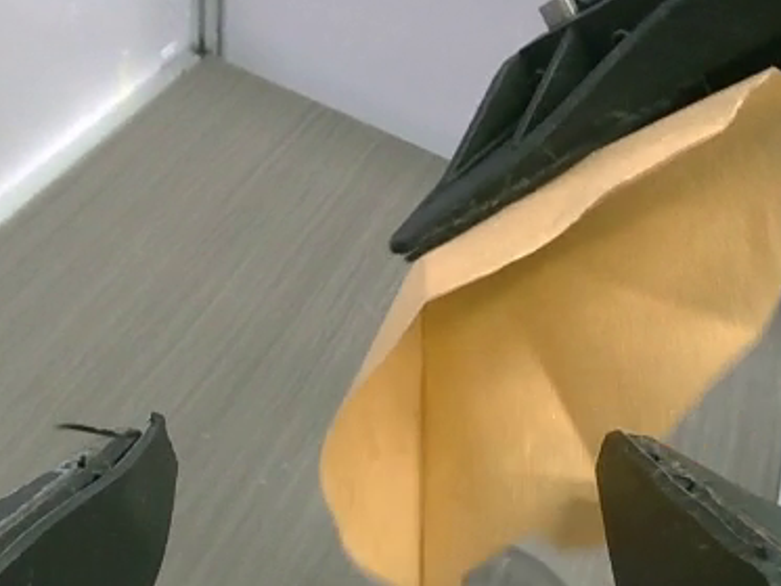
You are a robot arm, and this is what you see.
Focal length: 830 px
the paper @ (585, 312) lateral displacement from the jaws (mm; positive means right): +40
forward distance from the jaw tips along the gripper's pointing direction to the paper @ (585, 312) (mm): 29
